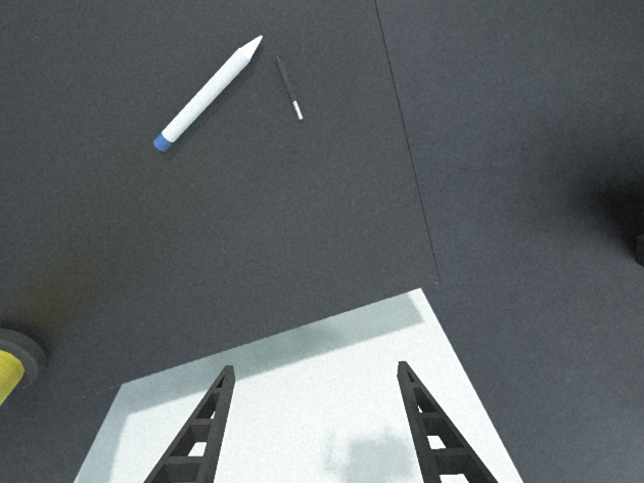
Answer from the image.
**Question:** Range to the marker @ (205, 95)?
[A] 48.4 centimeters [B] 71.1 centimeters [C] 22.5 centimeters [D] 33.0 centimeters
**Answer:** D

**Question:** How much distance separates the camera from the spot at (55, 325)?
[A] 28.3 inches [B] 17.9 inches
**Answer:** B

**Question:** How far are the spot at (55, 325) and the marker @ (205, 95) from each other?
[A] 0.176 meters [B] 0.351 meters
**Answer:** B

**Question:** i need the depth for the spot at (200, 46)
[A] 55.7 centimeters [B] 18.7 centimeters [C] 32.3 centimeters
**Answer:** C

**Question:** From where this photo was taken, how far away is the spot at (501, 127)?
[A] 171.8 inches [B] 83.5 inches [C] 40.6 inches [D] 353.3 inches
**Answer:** C

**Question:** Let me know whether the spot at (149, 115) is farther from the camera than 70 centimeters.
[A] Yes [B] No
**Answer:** B

